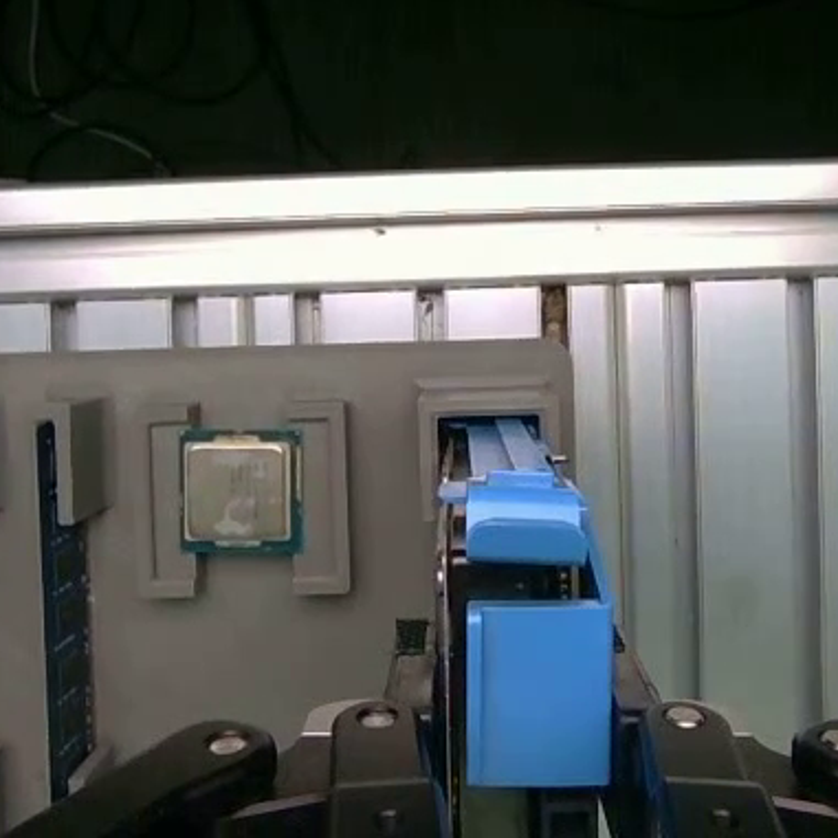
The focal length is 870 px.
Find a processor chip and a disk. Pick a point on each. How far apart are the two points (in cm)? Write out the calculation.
Processor chip: pixel (240, 491), depth ≈ 26.2 cm
Disk: pixel (533, 665), depth ≈ 12.0 cm
Gap in the image plane ≈ 7.7 cm
Depth gap = 26.2 - 12.0 = 14.2 cm
Total distance = sqrt(gap in the image plane^2 + depth gap^2) = sqrt(7.7^2 + 14.2^2) = 16.2 cm
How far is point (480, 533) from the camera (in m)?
0.129
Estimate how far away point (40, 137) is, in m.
1.125
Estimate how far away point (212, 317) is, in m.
0.282
